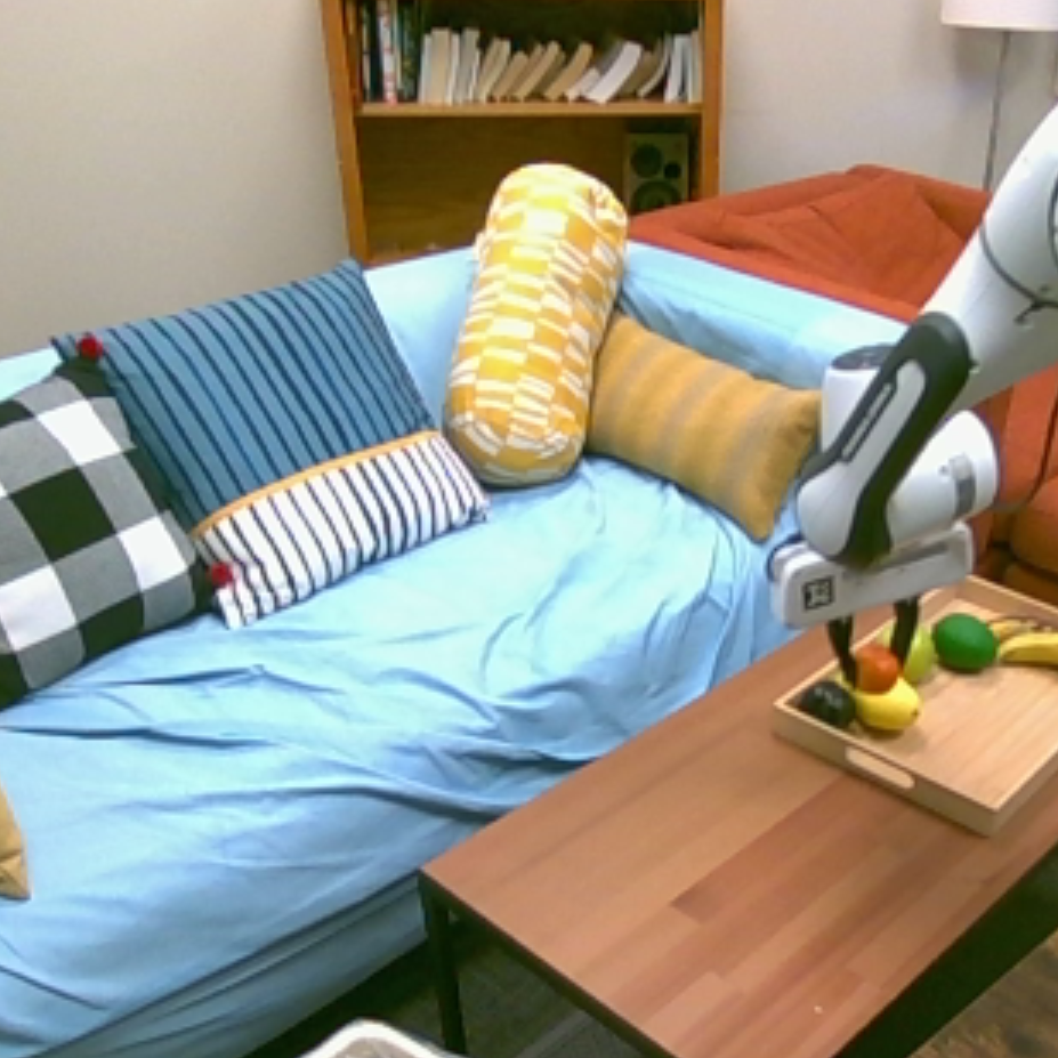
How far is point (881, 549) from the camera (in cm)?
107.3
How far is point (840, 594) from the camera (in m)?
1.271
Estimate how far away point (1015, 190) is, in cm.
88.5
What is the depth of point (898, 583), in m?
1.287
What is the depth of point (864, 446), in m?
1.029
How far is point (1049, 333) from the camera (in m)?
0.925
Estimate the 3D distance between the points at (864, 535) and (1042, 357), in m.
0.195
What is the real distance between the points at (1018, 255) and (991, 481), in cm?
25.5
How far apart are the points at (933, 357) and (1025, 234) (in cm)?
10.5
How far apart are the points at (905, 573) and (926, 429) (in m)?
0.312
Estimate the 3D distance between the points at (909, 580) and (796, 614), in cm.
11.6
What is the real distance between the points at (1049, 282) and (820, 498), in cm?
25.8
